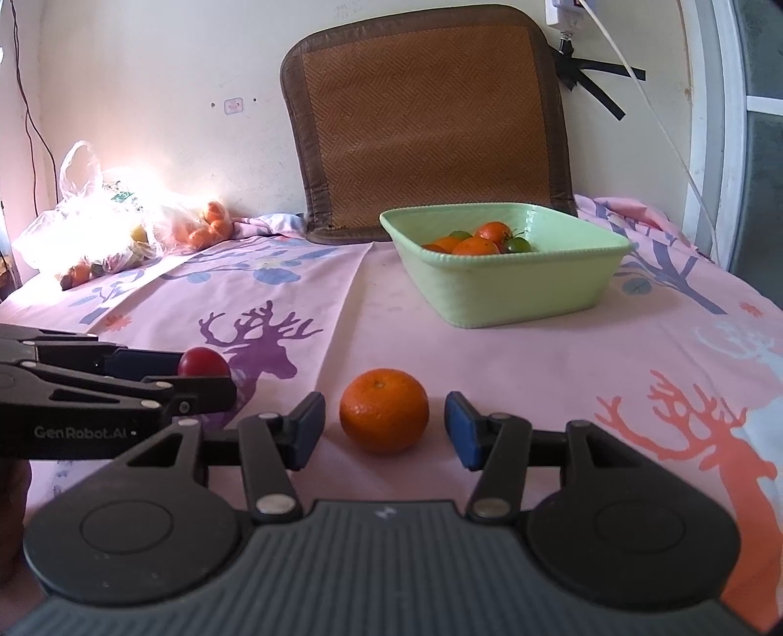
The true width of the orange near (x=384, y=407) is 0.036 m.
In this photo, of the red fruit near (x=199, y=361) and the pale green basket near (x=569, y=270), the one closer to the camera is the red fruit.
